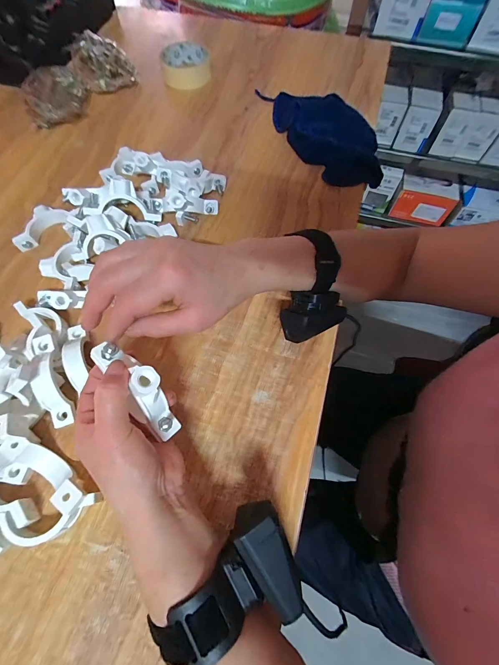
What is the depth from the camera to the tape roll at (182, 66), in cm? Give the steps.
Edge pixels: (161, 65), (210, 65)
True span across the line of sight ≈ 8.3 cm
Span in the image = 210 - 161 = 49 px
Focal length ≈ 300 px
Depth = focal length * true span / span in the image = 300 * 8.3 / 49 = 50.8 cm
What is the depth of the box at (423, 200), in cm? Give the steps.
Edge pixels: (397, 196), (456, 206)
True span across the line of sight ≈ 18.3 cm
Span in the image = sqrt((456 - 397)^2 + (206 - 196)^2) = 60 px
Depth = focal length * true span / span in the image = 300 * 18.3 / 60 = 91.5 cm
